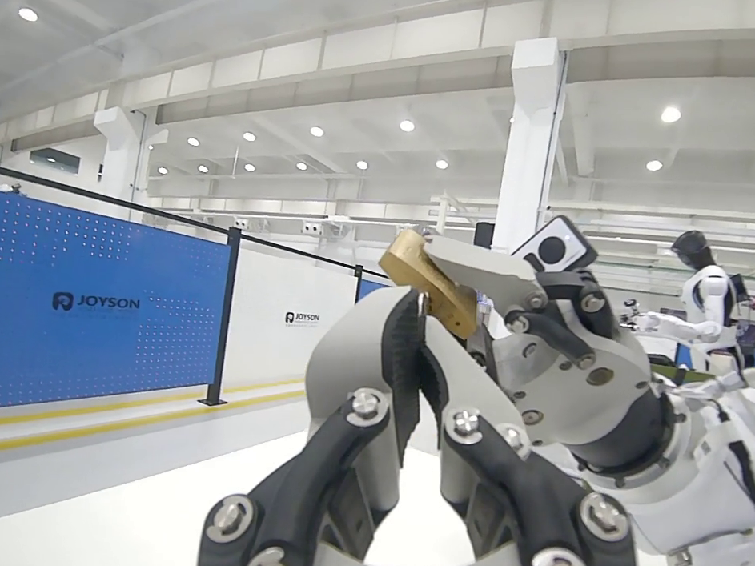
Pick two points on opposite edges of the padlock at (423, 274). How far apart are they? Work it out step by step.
Physical size ~ 4.6 cm
Endpoints: (392, 243), (475, 326)
Size in the image = sqrt((475 - 392)**2 + (326 - 243)**2) = 117 px
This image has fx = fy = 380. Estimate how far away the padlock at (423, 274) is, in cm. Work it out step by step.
Distance from the camera = focal length * physical size / size in the image = 380 * 4.6 / 117 = 14.9 cm
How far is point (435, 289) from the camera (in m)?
0.146
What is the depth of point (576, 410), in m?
0.183
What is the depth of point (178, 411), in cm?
218.3
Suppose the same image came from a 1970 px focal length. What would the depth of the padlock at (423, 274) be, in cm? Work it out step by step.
Distance from the camera = focal length * physical size / size in the image = 1970 * 4.6 / 117 = 77.5 cm
